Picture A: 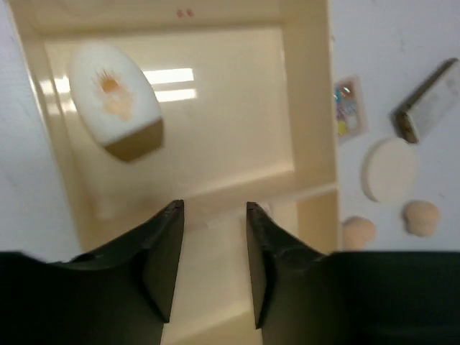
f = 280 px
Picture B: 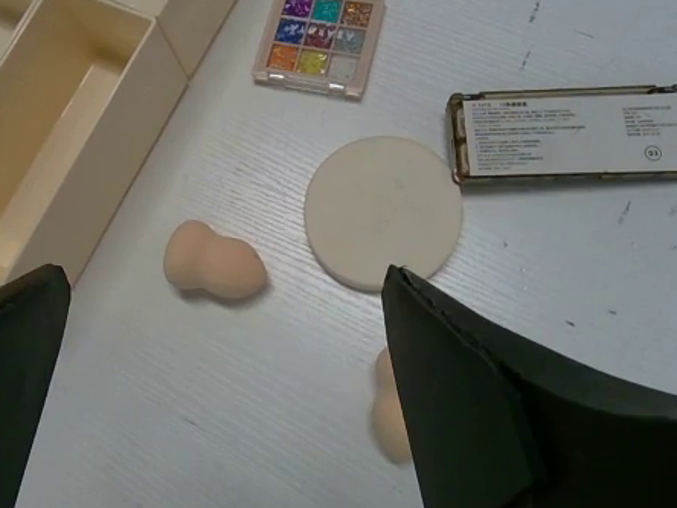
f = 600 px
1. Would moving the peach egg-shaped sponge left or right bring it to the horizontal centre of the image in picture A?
left
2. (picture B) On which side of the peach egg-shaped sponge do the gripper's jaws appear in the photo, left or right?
right
